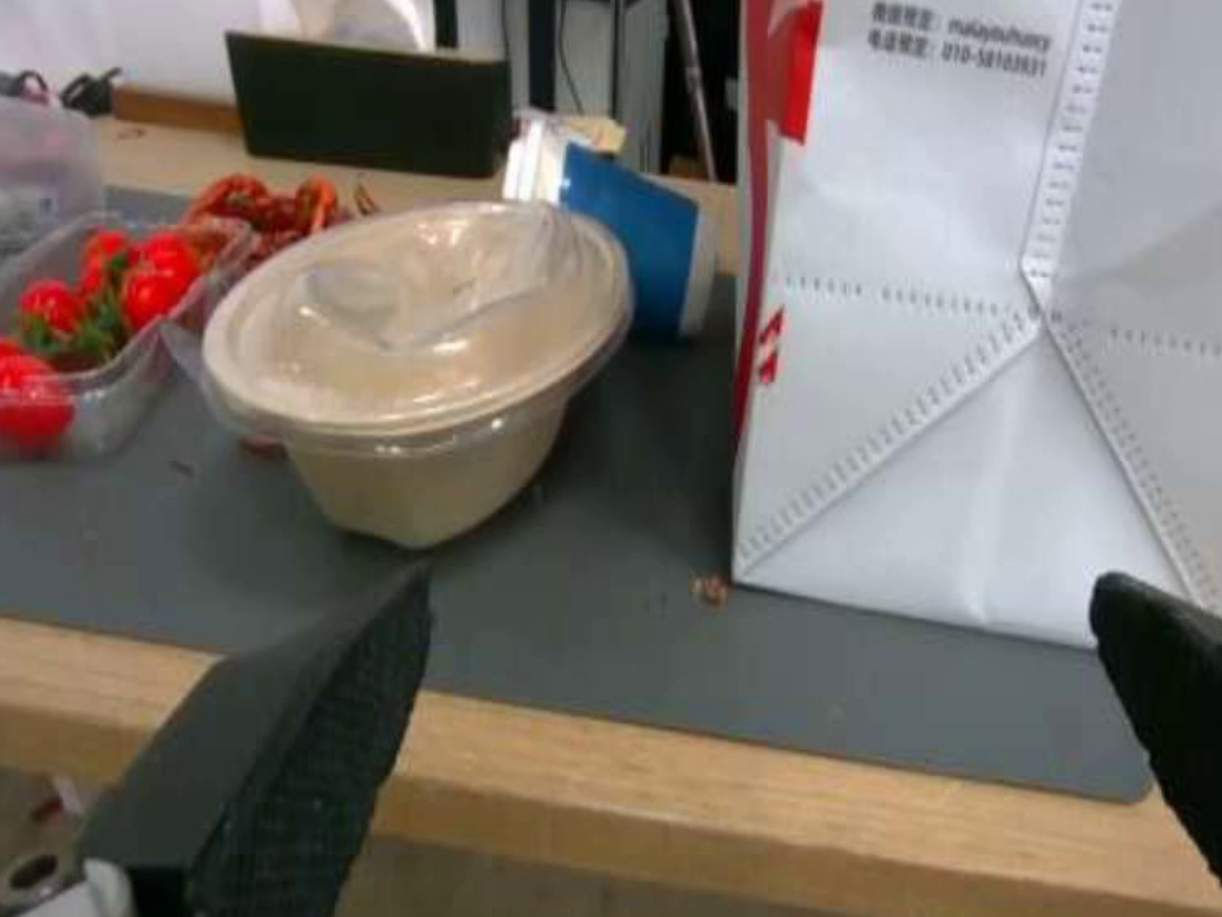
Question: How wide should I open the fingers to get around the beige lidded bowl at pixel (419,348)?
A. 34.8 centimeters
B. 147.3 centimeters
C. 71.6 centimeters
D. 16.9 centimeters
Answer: D.

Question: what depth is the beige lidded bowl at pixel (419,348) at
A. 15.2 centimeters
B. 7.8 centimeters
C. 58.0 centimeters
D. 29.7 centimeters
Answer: D.

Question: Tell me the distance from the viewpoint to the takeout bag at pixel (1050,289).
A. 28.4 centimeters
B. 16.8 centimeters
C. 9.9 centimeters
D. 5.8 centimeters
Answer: A.

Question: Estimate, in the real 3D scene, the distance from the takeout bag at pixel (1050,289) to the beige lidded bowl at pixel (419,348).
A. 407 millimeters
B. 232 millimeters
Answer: B.

